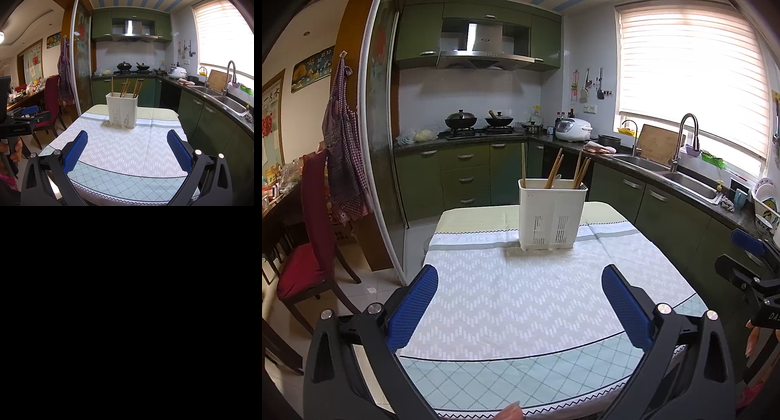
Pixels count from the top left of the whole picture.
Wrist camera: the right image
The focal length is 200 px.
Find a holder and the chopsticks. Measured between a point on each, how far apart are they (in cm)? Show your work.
Holder: at (550, 217), depth ≈ 42.5 cm
Chopsticks: at (555, 172), depth ≈ 43.3 cm
Gap across the image ≈ 10.2 cm
Depth gap = 43.3 - 42.5 = 0.8 cm
Total distance = sqrt(gap across the image^2 + depth gap^2) = sqrt(10.2^2 + 0.8^2) = 10.2 cm
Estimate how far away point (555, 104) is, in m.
2.06
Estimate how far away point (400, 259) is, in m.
1.20
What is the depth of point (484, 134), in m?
1.80
